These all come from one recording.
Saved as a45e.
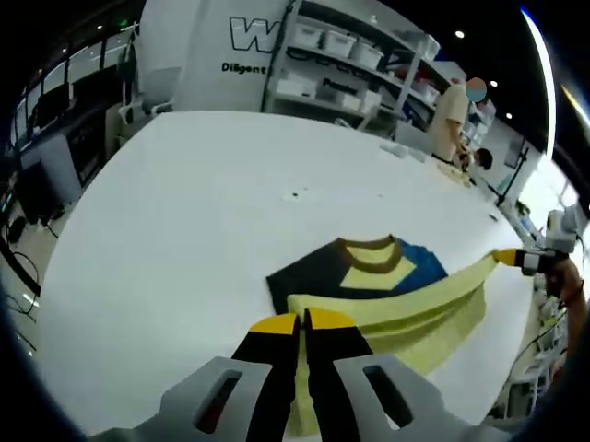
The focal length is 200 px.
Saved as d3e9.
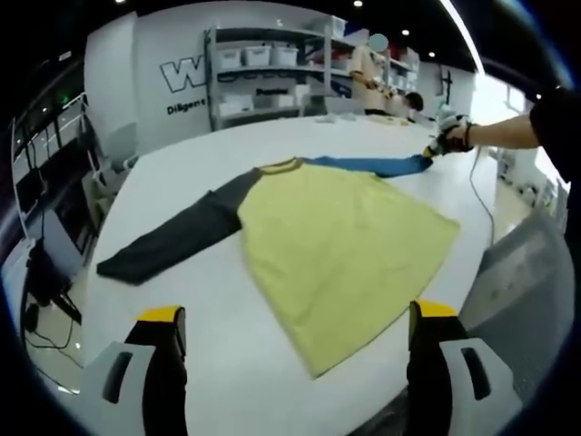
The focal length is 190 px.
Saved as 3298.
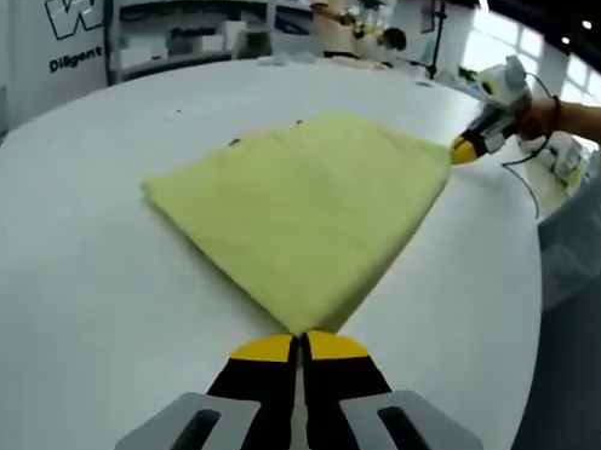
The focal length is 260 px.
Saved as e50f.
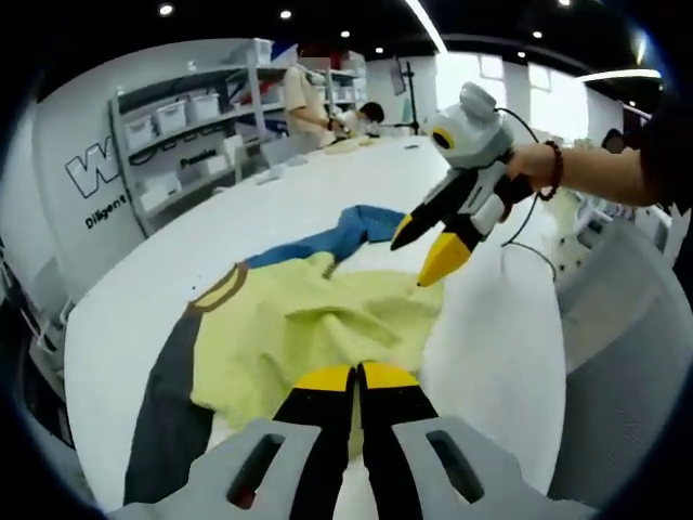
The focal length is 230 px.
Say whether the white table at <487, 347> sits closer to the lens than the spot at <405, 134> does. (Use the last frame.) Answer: Yes.
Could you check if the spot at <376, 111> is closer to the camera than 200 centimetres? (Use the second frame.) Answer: Yes.
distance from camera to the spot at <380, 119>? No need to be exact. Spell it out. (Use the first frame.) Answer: One hundred fifty centimetres.
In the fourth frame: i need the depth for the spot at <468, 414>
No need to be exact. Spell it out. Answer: Sixteen centimetres.
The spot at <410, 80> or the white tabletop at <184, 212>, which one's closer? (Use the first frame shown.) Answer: The white tabletop at <184, 212>.
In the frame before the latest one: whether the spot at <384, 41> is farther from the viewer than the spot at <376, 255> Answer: Yes.
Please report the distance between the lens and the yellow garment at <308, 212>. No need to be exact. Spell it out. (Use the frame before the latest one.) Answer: Twenty centimetres.
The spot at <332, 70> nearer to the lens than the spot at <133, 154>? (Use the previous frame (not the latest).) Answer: No.
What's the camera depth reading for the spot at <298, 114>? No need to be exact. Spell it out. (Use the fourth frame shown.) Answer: One hundred thirty-four centimetres.
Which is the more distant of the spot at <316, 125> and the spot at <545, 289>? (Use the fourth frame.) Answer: The spot at <316, 125>.
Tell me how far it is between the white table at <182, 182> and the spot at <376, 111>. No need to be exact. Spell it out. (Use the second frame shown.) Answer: One hundred seventy-four centimetres.
